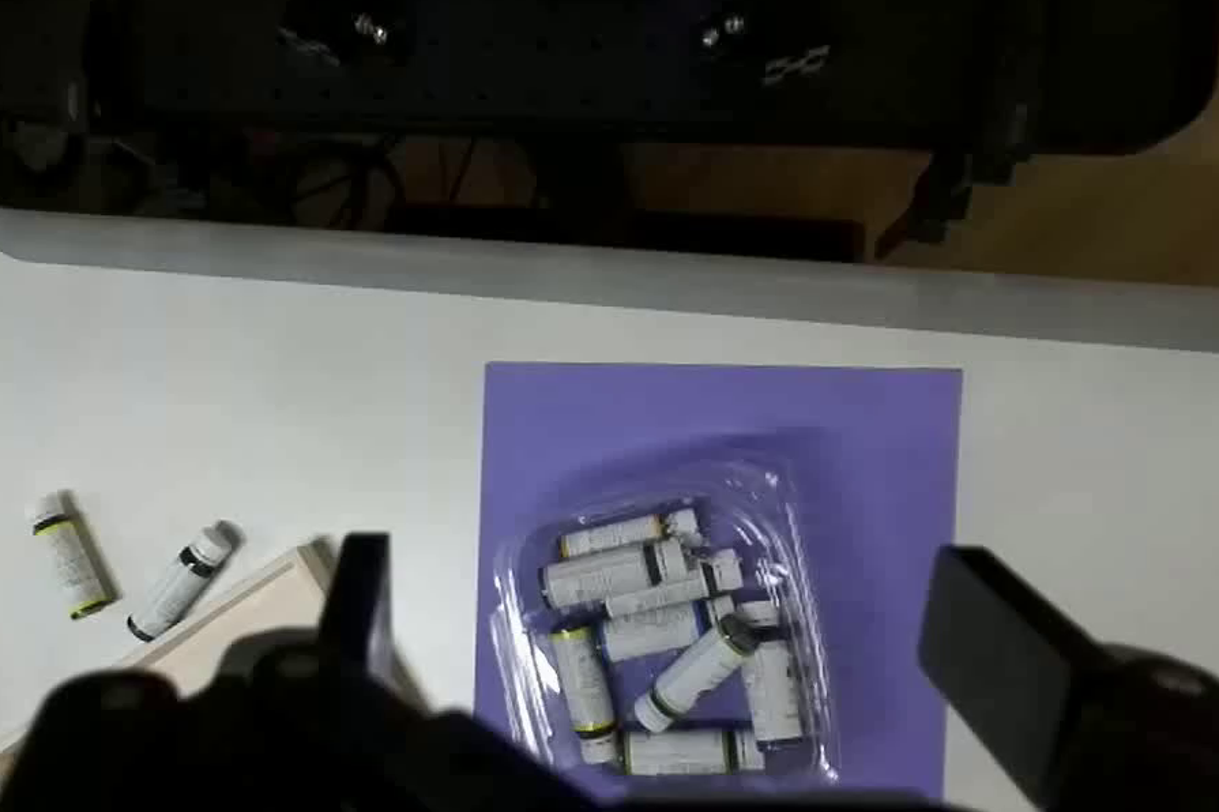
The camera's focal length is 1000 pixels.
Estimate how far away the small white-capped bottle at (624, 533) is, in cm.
54.3
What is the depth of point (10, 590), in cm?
65.3
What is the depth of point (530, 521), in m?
0.58
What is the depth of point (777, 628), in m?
0.54
